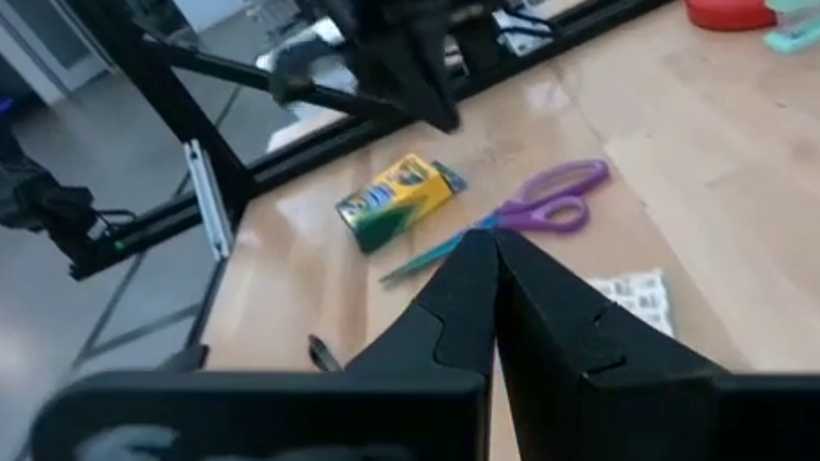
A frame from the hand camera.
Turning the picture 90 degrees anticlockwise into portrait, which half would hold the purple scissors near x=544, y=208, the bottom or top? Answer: Top.
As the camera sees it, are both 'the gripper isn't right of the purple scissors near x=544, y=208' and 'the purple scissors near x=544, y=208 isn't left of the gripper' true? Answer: Yes.
